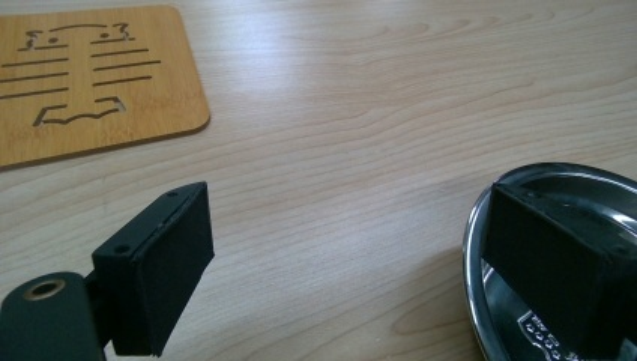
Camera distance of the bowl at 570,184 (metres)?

0.153

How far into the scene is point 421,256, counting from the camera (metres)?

0.169

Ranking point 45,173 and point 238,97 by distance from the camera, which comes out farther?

point 238,97

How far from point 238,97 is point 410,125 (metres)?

0.118

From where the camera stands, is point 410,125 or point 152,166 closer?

point 152,166

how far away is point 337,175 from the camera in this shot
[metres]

0.191

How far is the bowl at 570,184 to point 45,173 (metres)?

0.261

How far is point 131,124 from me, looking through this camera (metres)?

0.188

